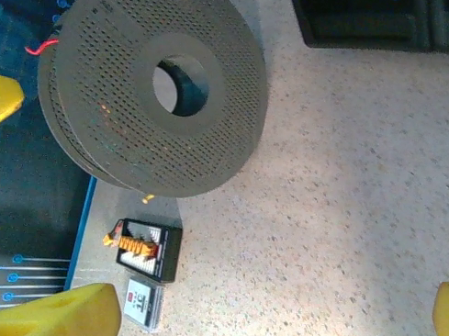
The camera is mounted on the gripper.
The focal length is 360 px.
Input: If you had to point to where the black bin at pixel x=345, y=12 is, would you point left or right of centre?
Options: right | left
Output: right
Input: If someone looks at a mirrored copy of this photo, which side, right or left, should they search for the black bin at pixel x=345, y=12?
Options: left | right
Output: left
